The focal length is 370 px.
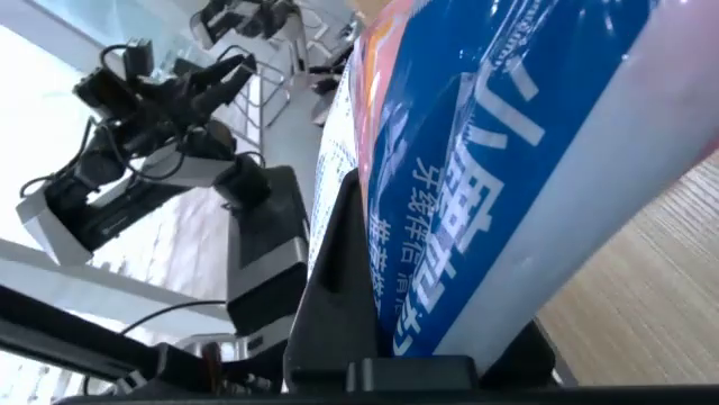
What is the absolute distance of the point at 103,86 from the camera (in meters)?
0.490

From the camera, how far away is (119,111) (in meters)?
0.511

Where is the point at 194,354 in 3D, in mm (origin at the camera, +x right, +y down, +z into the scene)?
(-187, 175, 416)

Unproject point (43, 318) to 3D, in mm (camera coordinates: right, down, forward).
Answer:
(-261, 97, 300)

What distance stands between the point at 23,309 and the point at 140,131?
0.310m

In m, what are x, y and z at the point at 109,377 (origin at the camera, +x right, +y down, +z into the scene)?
(-0.236, 0.166, 0.343)

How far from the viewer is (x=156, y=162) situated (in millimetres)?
543

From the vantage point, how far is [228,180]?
58.1 centimetres

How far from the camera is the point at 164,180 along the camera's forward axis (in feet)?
1.764

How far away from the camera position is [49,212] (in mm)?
551

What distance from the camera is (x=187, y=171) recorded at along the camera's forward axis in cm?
54.8

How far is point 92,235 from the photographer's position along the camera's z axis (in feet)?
1.892

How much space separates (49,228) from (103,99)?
22.9cm

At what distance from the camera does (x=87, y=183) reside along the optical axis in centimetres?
54.6

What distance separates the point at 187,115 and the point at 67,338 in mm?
339
